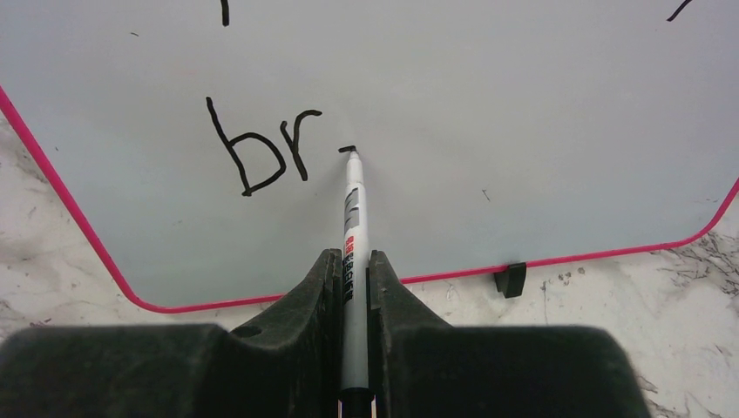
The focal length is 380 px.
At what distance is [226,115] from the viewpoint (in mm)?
185

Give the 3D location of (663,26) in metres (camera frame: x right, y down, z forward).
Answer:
(0.144, -0.091, 0.184)

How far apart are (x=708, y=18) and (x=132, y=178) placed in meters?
0.30

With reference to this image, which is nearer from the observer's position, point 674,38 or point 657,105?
point 674,38

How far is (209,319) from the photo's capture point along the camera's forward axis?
281 millimetres

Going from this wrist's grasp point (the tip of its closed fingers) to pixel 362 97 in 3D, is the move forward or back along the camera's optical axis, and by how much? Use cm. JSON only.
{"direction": "forward", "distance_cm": 3.8}

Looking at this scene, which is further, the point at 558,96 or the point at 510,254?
the point at 510,254

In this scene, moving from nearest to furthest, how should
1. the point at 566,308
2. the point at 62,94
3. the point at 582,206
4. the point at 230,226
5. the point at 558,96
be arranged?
the point at 62,94 < the point at 558,96 < the point at 230,226 < the point at 582,206 < the point at 566,308

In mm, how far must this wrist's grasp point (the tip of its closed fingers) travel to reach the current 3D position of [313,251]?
100

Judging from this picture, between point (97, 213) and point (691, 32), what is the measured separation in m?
0.33

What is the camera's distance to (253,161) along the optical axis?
20.1 cm

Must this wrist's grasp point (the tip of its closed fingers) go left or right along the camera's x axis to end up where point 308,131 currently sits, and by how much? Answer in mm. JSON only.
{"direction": "left", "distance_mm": 28}

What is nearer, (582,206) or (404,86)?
(404,86)

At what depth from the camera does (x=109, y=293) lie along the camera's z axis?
28.1cm

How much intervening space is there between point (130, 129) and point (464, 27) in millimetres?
167

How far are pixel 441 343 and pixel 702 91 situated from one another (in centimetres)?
26.3

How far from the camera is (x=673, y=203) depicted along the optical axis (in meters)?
0.26

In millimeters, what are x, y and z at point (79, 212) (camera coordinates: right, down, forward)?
(-161, 1, 206)

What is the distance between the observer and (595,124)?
0.21 metres

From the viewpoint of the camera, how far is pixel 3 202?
29.5 centimetres

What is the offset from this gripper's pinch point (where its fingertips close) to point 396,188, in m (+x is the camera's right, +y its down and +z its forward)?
(0.020, -0.032, 0.074)

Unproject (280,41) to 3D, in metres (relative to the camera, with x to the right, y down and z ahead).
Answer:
(-0.041, -0.075, 0.167)

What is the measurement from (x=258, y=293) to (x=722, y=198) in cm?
33.0

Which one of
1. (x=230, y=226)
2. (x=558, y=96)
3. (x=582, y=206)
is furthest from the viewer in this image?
(x=582, y=206)

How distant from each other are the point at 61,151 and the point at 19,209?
167 millimetres

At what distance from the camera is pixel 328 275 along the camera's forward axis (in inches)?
4.49

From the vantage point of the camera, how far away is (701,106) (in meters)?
0.21
